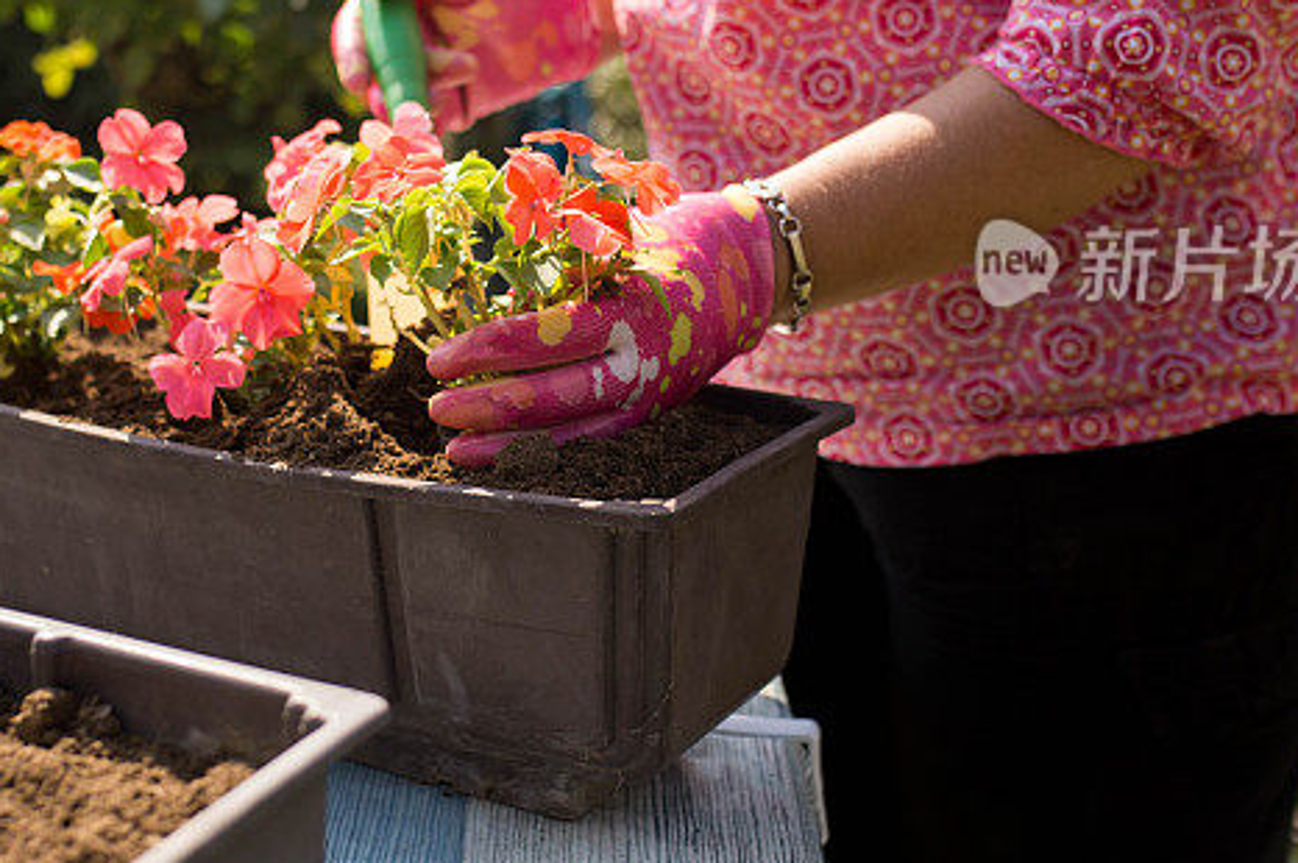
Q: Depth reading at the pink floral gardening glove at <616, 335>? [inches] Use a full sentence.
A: The pink floral gardening glove at <616, 335> sits 38.1 inches from the camera.
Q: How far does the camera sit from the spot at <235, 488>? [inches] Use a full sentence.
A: The estimated depth of the spot at <235, 488> from the camera is 38.8 inches.
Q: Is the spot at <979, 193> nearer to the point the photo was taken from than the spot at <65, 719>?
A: no
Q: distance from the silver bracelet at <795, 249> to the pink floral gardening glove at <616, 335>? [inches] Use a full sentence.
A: Taking depth into account, the silver bracelet at <795, 249> and the pink floral gardening glove at <616, 335> are 4.7 inches apart.
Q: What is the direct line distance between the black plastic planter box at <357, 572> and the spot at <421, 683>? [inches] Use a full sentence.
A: The direct distance between the black plastic planter box at <357, 572> and the spot at <421, 683> works out to 2.2 inches.
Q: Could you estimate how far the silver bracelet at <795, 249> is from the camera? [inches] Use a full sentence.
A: From the lens, the silver bracelet at <795, 249> is about 40.9 inches away.
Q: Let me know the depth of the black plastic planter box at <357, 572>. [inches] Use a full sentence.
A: The scene depth at the black plastic planter box at <357, 572> is 38.0 inches.
